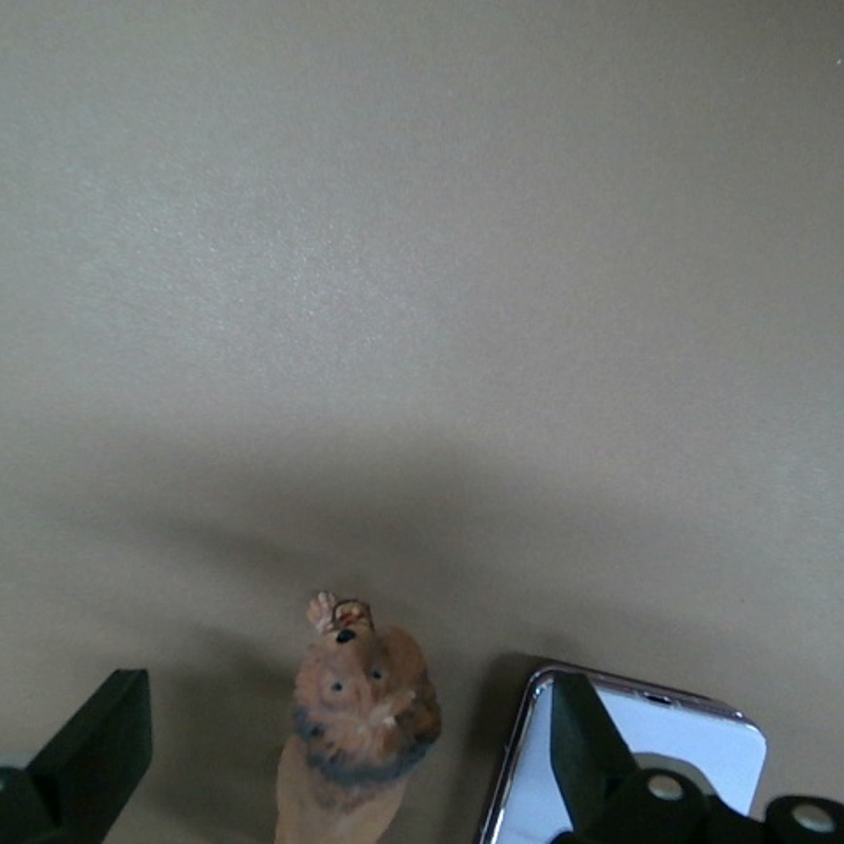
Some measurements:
<question>What planar nudge makes the fingers point straight at the phone (centimetres)? Answer in JSON. Use signs: + is right and up.</question>
<answer>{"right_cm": 9.5, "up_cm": -3.8}</answer>
<question>Let me know the depth of the lion statue. (Unit: centimetres) Answer in JSON.</question>
<answer>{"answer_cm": 13.2}</answer>
<question>How much further along its pointing direction must the tool tip go to reach the level of the phone (centimetres)? Answer in JSON.</question>
<answer>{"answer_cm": 3.9}</answer>
